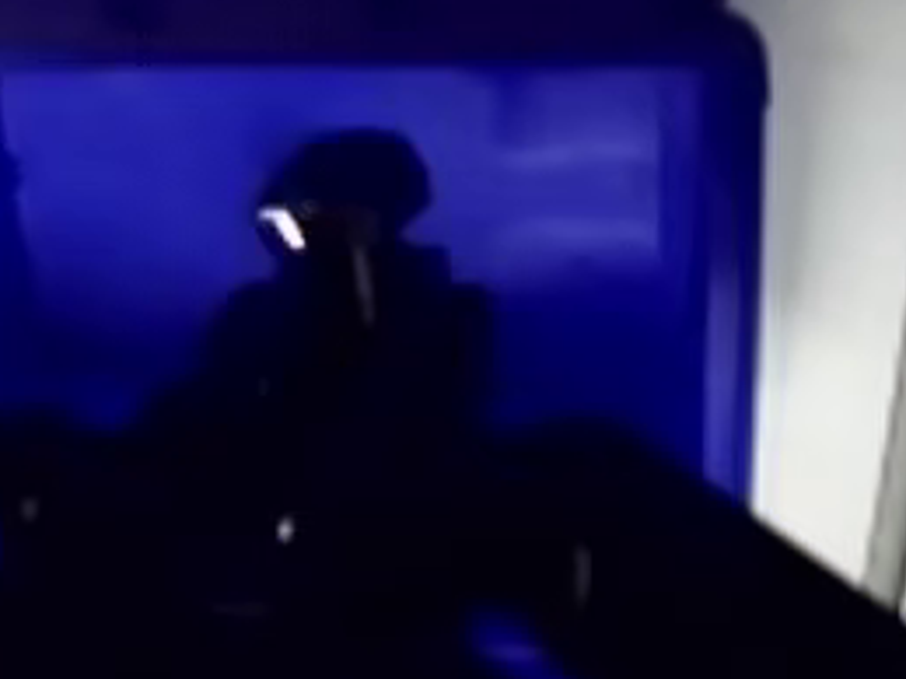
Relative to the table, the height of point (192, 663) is 150 millimetres.
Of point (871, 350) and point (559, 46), point (559, 46) is higher.
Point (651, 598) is 128 millimetres above the table.
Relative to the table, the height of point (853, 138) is 0 millimetres.
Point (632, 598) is 126 millimetres above the table.
